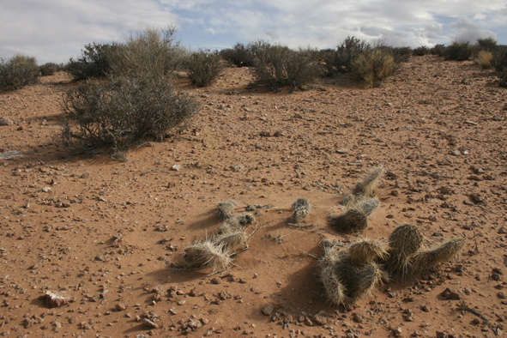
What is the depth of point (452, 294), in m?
2.953
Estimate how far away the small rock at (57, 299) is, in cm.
291.4
